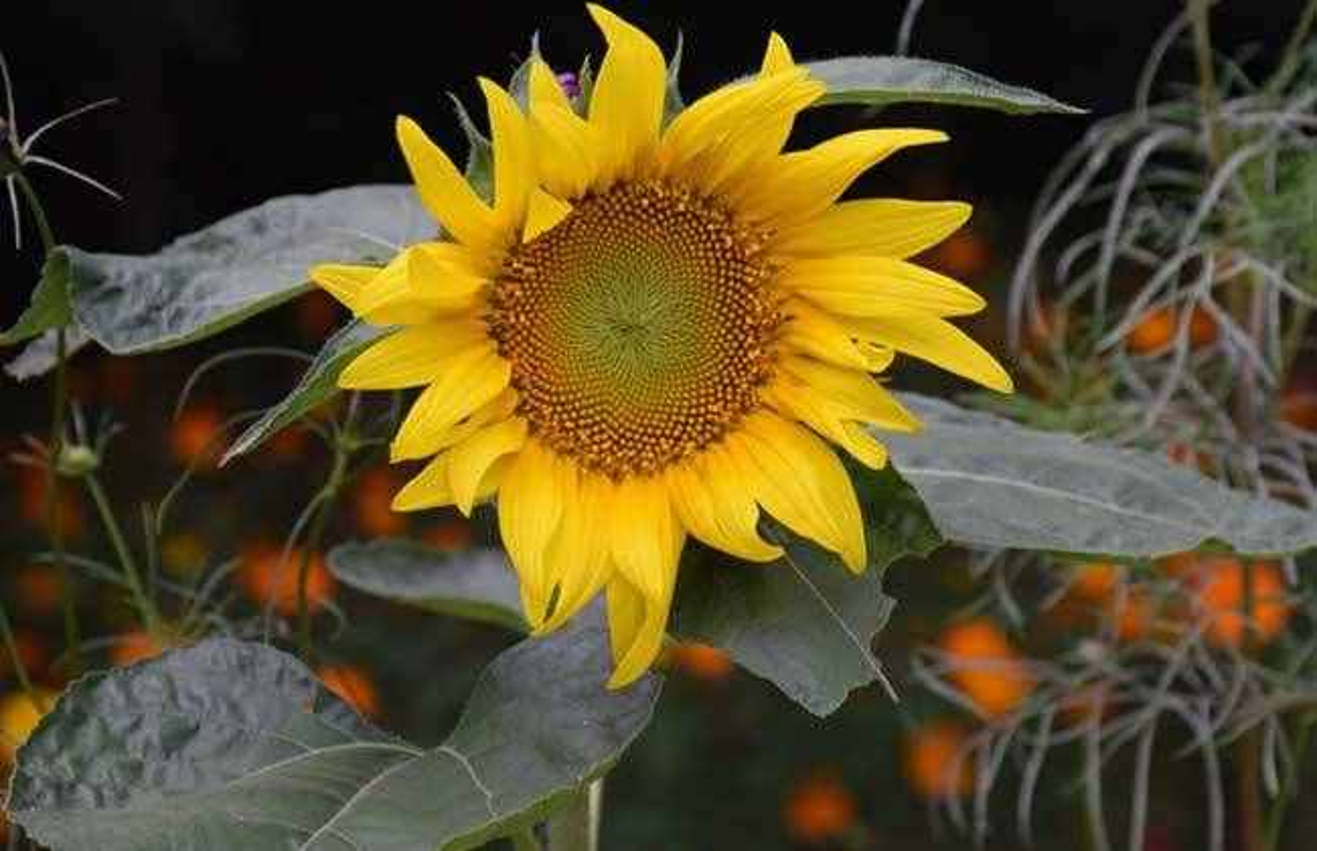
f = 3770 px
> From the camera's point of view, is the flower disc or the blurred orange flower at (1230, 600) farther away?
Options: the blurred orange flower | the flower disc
the blurred orange flower
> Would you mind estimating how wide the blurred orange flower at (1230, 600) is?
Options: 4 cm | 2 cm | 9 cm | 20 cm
4 cm
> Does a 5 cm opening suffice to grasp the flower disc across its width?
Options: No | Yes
No
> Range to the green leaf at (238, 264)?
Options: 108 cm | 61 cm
108 cm
